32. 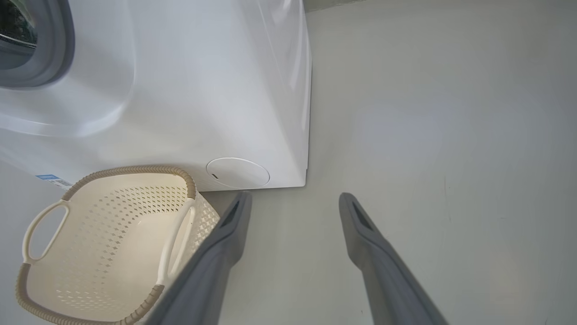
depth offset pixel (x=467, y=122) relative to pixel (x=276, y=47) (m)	0.163
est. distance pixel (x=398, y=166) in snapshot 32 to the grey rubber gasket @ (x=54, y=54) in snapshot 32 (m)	0.495
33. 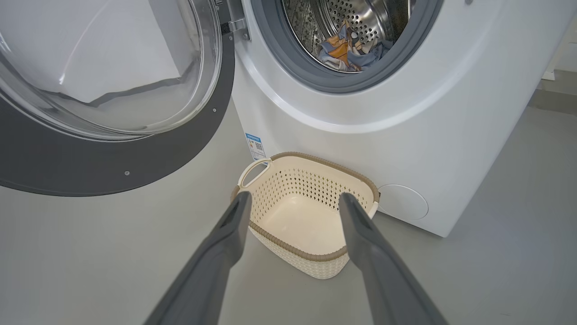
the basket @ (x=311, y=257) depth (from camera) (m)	0.340
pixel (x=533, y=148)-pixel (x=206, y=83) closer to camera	pixel (x=206, y=83)
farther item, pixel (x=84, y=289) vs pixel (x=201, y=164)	pixel (x=201, y=164)
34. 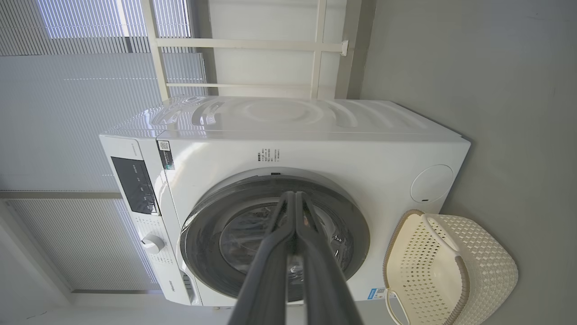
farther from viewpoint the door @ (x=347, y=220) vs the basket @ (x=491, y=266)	door
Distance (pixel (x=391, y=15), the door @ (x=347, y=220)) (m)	0.856
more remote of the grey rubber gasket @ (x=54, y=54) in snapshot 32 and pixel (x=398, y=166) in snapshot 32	pixel (x=398, y=166) in snapshot 32
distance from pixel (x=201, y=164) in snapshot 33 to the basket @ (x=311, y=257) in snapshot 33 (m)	0.597
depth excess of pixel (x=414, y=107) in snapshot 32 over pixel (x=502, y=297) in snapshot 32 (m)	0.204
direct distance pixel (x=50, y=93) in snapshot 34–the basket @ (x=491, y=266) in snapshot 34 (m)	1.927
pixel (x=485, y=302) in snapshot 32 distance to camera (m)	0.265
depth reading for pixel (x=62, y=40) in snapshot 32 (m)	0.208
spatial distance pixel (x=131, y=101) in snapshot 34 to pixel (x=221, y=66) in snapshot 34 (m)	0.558
